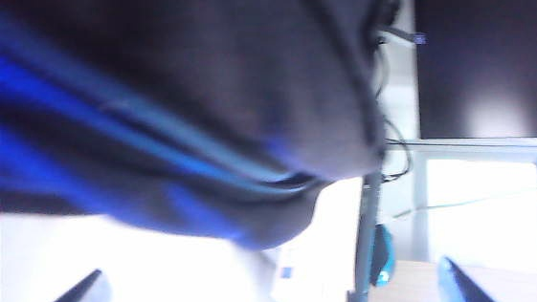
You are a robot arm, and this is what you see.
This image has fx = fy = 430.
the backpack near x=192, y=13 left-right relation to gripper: Left
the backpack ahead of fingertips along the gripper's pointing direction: 14 millimeters
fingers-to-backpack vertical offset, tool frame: Up by 54 millimeters
